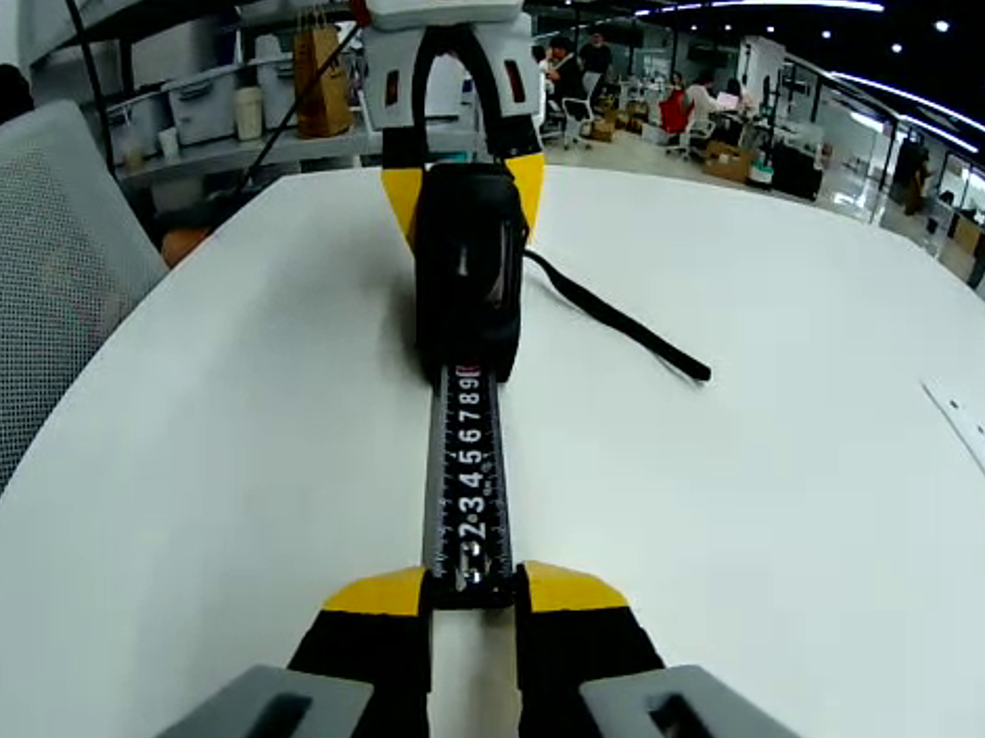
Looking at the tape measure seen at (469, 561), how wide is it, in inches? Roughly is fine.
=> 1 inch
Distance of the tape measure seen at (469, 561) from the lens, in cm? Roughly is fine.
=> 12 centimetres
